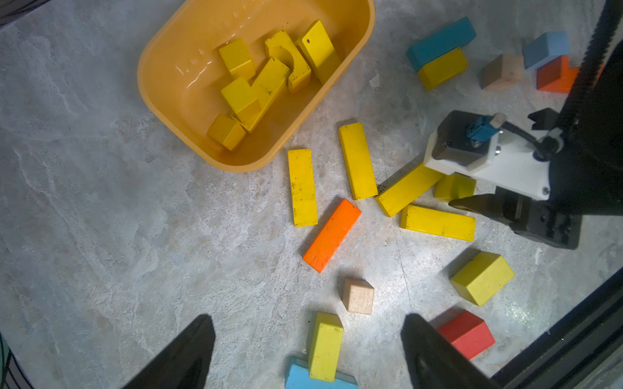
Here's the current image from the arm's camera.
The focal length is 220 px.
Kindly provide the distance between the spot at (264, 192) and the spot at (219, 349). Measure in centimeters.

18.8cm

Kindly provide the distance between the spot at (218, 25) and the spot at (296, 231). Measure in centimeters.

25.2cm

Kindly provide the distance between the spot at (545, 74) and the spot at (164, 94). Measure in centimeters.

49.3cm

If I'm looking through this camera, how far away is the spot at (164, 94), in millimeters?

243mm

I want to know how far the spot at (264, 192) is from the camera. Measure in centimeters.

28.0cm

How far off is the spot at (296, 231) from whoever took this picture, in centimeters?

28.0cm

